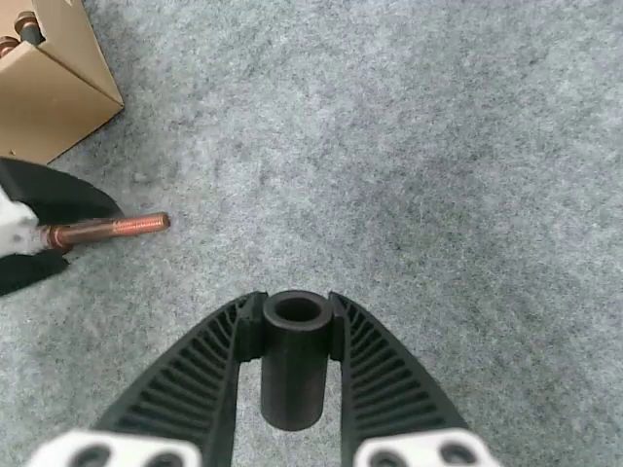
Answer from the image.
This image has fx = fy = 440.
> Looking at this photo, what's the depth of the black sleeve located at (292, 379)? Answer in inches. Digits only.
4.9
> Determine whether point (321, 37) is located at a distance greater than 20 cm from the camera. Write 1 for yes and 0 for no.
1
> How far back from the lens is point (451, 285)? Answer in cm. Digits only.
20.2
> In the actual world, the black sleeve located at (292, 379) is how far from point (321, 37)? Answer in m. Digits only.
0.196
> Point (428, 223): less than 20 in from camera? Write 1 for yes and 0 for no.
1
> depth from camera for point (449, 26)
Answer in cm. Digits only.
22.9
